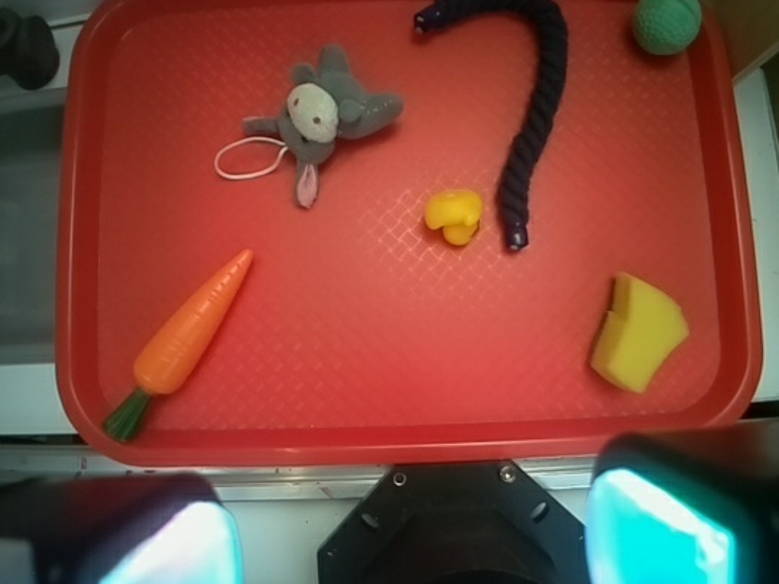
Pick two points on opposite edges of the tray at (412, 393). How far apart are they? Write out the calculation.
True size ≈ 41.8 cm
Opposite edges: (59, 213), (747, 213)
Size in the image = 747 − 59 = 688 px
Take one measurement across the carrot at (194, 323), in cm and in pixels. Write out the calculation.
True size ≈ 12.9 cm
Opposite edges: (110, 436), (249, 251)
Size in the image = √((249 − 110)² + (436 − 251)²) = 231 px
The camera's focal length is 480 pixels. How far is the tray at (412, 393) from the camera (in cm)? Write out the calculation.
Distance = focal length × true size / size in the image = 480 × 41.8 / 688 = 29.2 cm
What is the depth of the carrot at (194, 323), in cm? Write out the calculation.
Distance = focal length × true size / size in the image = 480 × 12.9 / 231 = 26.8 cm
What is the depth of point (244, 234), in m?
0.285
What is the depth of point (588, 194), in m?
0.292
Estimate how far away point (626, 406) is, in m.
0.283
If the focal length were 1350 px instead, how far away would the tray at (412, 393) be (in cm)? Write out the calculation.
Distance = focal length × true size / size in the image = 1350 × 41.8 / 688 = 82.0 cm
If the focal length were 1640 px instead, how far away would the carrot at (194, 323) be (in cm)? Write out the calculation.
Distance = focal length × true size / size in the image = 1640 × 12.9 / 231 = 91.6 cm
